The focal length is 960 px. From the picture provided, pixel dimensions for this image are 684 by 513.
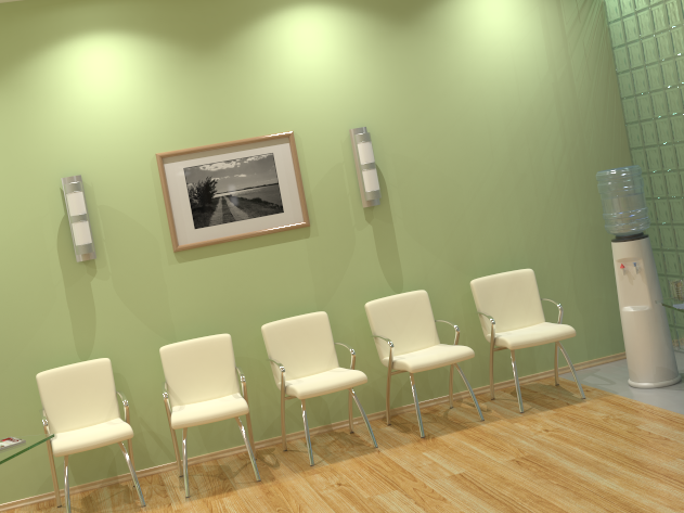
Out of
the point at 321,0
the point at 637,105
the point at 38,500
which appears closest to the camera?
the point at 38,500

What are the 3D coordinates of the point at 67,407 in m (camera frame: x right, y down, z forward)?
(-1.80, 0.99, 6.29)

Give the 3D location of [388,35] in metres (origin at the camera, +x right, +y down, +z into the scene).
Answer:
(0.34, -1.64, 7.06)

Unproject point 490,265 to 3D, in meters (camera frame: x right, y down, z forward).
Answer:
(1.12, 0.06, 7.33)

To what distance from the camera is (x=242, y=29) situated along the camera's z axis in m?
6.76

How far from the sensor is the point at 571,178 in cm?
750

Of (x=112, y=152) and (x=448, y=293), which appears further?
(x=448, y=293)

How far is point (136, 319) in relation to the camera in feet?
21.7

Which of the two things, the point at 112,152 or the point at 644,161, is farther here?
the point at 644,161

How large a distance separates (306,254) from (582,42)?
2.75 meters

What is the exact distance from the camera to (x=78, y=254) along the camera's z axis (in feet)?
20.9

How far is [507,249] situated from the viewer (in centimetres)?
737

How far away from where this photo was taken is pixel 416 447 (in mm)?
6252

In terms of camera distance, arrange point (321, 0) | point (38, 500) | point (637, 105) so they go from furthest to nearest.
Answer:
point (637, 105) → point (321, 0) → point (38, 500)

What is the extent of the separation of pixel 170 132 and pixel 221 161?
1.34 ft

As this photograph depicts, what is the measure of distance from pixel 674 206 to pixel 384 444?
2811mm

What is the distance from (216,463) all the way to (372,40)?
323 centimetres

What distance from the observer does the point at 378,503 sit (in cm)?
533

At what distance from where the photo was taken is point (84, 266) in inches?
256

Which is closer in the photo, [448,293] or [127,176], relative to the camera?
[127,176]

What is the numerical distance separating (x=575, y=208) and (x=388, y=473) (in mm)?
2822

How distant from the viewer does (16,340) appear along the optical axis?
640 cm

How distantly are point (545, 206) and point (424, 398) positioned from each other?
1739mm
